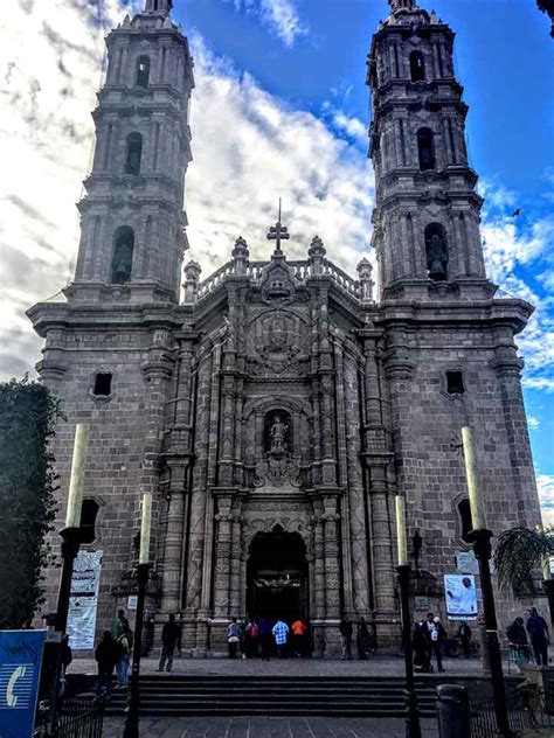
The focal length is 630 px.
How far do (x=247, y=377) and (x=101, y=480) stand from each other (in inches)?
279

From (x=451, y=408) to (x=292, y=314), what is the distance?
25.7 feet

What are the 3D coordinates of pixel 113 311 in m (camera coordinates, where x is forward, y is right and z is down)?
(27.53, -7.11, -2.52)

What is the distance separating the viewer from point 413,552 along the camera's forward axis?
23.0 m

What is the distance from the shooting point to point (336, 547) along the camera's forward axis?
23000mm

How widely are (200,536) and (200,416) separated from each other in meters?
4.87

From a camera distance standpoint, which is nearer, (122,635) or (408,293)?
(122,635)

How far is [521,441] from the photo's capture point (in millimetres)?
24703

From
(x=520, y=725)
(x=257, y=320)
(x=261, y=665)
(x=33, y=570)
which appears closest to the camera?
(x=520, y=725)

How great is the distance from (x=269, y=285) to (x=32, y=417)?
14.2 m

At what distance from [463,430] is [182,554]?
16.4 m

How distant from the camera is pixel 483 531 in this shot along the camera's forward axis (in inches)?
327

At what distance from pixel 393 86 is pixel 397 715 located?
2946cm

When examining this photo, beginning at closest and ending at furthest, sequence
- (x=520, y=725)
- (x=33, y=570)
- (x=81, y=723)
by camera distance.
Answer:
(x=81, y=723) < (x=520, y=725) < (x=33, y=570)

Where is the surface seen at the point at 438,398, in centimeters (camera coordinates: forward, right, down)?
(2605, 668, 123)

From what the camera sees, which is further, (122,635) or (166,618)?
(166,618)

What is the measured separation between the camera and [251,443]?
84.0ft

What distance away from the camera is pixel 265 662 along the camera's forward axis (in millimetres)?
19906

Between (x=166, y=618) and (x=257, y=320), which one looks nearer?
(x=166, y=618)

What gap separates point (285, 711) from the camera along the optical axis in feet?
47.9

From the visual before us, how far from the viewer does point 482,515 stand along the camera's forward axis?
8.42m

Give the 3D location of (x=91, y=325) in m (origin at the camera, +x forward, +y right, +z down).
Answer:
(27.27, -8.00, -1.89)

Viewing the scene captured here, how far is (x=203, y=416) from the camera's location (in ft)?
83.7
